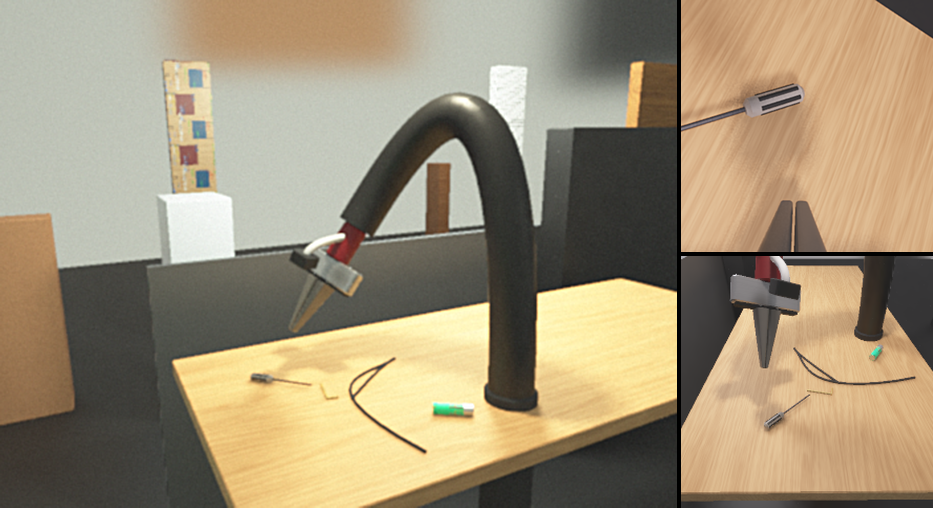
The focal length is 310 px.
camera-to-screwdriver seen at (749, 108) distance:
21.1 cm
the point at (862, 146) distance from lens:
25.2 cm
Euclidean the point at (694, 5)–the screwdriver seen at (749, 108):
8.8 cm
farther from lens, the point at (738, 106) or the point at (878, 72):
The point at (878, 72)
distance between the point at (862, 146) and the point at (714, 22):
14.9 cm
